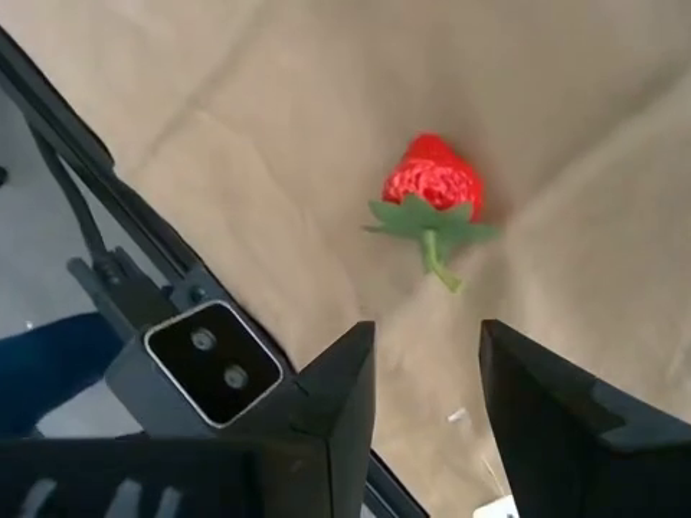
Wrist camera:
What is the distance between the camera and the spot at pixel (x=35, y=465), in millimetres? Its depth is about 38 mm.
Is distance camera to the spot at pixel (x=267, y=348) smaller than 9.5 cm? No.
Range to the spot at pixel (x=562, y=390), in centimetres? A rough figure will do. Somewhere near 7 cm.
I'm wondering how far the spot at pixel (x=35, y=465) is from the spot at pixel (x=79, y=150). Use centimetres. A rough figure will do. Close to 22 cm.
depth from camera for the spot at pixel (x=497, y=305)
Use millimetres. Close to 170 mm.
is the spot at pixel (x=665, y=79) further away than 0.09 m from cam Yes.
